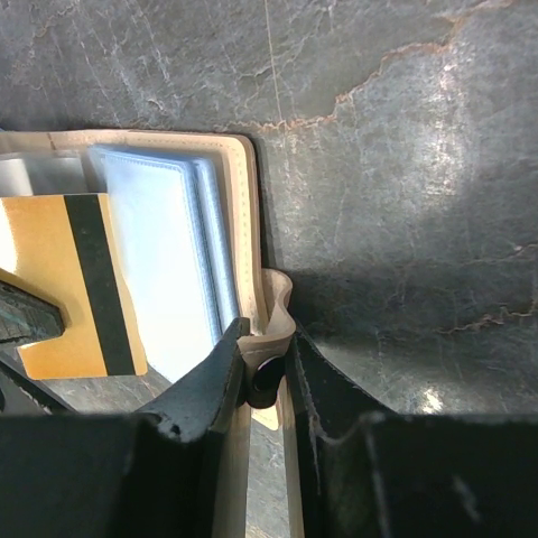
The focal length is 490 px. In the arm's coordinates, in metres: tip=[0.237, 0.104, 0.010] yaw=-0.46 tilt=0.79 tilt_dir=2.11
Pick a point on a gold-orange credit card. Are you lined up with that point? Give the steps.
Gold-orange credit card: pixel (63, 280)
Going straight down, the gripper lands at: (269, 324)
Error right in the picture ~ -0.089 m
Error up in the picture ~ -0.007 m (measured in the arm's xy plane; from this camera angle, the point appears above the landing spot)
Picture right, in the arm's axes = (cos(yaw), sin(yaw)) = (cos(-0.46), sin(-0.46)) = (0.896, -0.444)
Picture up, in the arm's axes = (-sin(yaw), cos(yaw)) = (0.444, 0.896)
Move = error right * picture right + error up * picture up = -0.089 * (0.896, -0.444) + (-0.007) * (0.444, 0.896) = (-0.083, 0.033) m
New position = tip + move = (0.237, 0.104) + (-0.083, 0.033) = (0.154, 0.137) m
Distance to move = sqrt((-0.083)**2 + 0.033**2) = 0.089 m
Lined up (within 0.02 m)? 0.089 >= 0.02, so no
